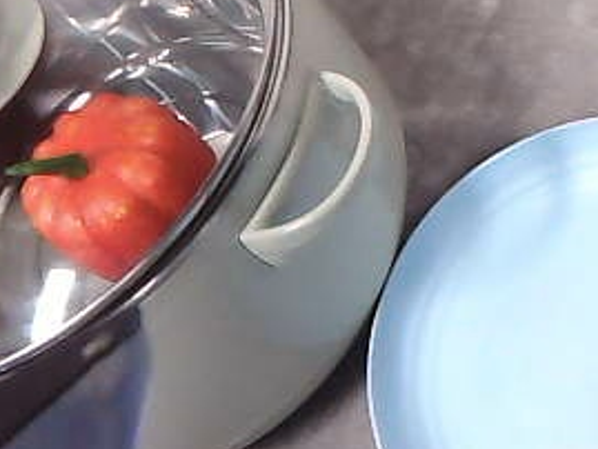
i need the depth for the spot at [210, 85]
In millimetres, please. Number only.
516
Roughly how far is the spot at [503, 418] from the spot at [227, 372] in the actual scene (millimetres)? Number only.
112
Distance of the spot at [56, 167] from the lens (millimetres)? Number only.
423
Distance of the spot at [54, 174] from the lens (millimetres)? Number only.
425
